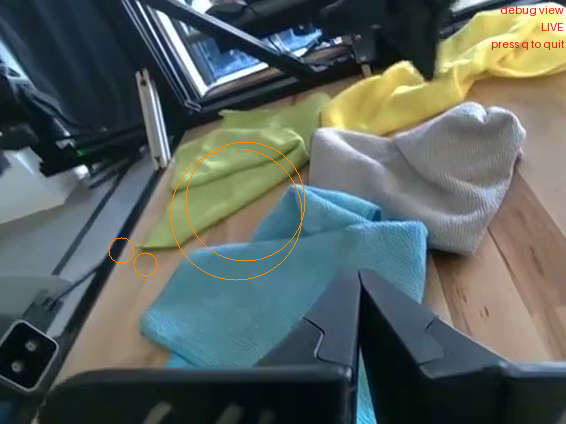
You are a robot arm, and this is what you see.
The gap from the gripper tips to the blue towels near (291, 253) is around 19.8 cm.
